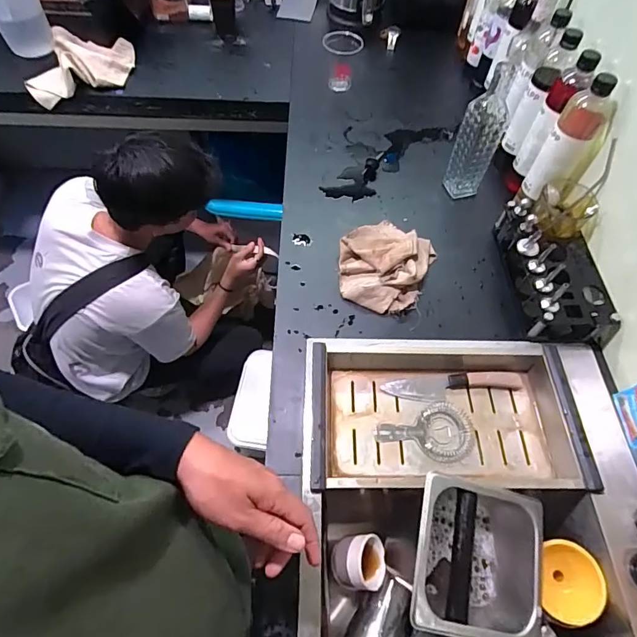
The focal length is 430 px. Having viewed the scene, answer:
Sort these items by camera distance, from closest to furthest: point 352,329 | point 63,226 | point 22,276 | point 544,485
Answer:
point 544,485, point 352,329, point 63,226, point 22,276

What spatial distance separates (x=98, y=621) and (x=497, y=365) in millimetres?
623

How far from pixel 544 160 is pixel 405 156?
0.281 m

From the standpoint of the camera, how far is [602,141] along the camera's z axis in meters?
0.648

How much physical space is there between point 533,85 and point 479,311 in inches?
17.15

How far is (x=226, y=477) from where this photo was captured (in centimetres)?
40.8

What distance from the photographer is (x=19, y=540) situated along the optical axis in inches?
8.68

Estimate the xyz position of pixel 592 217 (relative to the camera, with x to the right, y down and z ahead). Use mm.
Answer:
(443, -167, 666)

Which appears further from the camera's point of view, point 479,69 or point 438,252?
point 479,69

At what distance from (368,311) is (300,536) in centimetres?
37.0

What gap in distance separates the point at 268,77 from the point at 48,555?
105.5 cm

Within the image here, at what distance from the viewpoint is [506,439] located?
0.665m

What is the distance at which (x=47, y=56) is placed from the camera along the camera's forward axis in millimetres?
943

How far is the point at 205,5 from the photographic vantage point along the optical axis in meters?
1.051

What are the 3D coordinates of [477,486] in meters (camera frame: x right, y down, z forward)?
(0.201, 0.204, 0.567)

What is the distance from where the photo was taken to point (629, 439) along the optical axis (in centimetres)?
61.9

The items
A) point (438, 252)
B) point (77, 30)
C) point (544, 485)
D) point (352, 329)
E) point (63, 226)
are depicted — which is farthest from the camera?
point (77, 30)

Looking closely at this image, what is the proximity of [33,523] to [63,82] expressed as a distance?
3.276ft

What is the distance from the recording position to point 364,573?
2.159ft

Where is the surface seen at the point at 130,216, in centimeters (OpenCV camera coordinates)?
(-39.1, -22.2, 89.7)

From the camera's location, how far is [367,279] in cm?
72.5

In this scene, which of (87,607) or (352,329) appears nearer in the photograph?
(87,607)

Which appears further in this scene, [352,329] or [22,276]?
[22,276]
